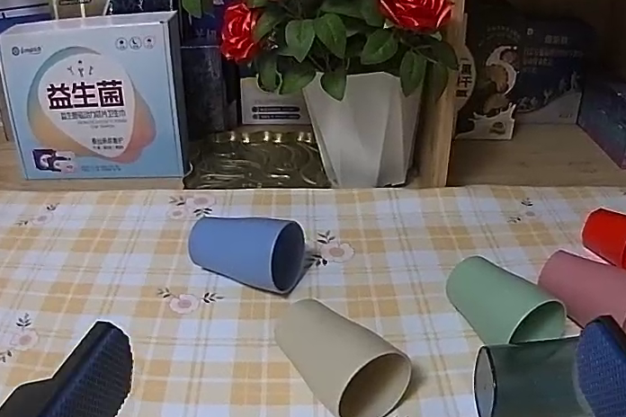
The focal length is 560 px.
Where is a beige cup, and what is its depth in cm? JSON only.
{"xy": [346, 359], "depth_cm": 38.0}
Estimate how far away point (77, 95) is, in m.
0.72
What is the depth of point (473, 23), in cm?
83.9
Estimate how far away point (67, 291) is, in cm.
51.4
